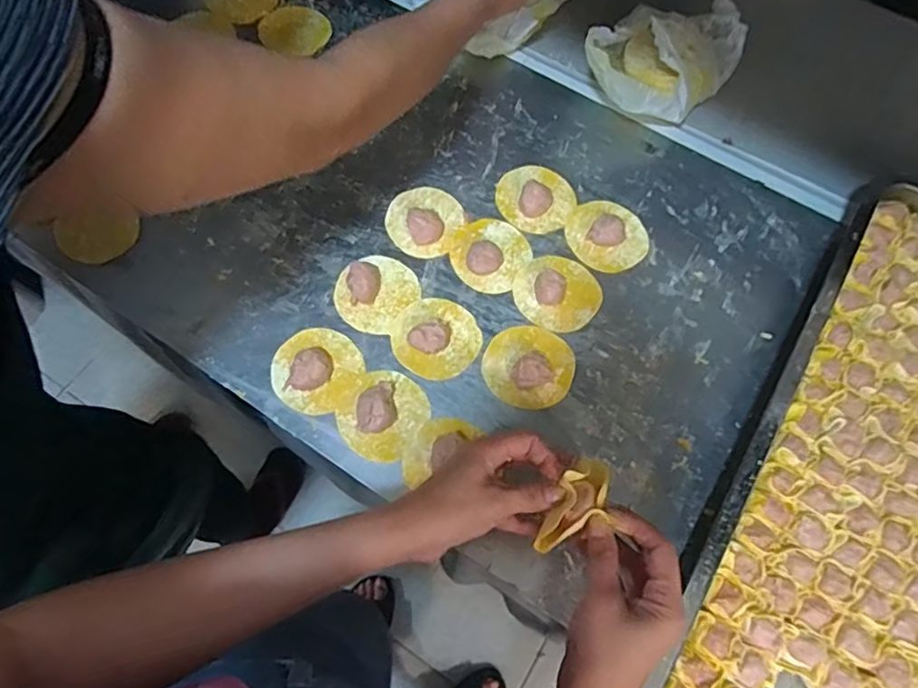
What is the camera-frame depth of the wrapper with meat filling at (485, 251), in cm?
58.5
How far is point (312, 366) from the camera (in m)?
0.528
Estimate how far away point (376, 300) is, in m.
0.551
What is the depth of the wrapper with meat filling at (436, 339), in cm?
55.0
